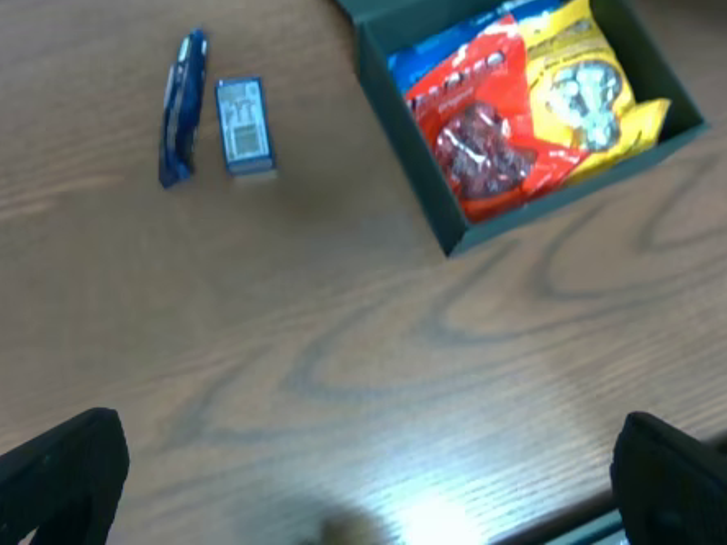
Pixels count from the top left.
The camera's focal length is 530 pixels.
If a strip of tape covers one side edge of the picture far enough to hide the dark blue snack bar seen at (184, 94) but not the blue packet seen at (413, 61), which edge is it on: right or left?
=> left
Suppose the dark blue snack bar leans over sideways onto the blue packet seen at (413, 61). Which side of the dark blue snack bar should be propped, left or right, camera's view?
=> right
